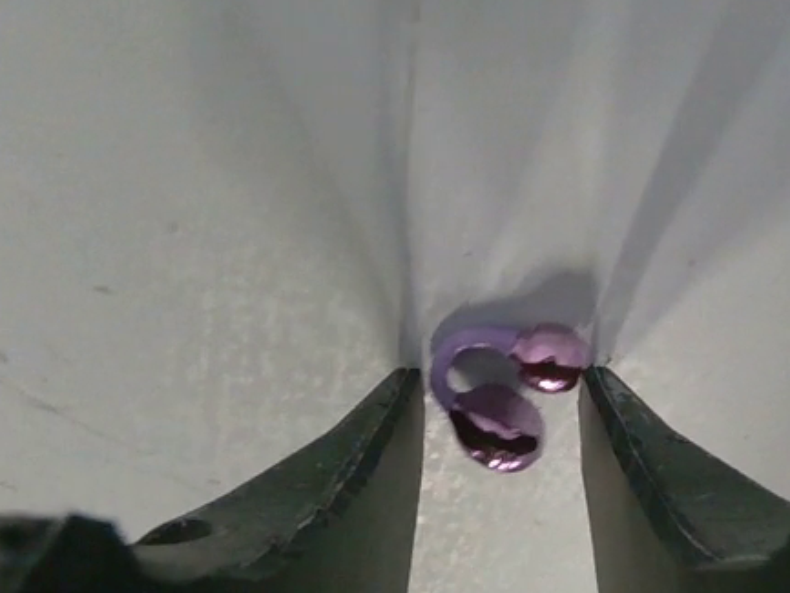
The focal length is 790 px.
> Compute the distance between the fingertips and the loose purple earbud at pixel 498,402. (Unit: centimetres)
Close to 0.4cm.
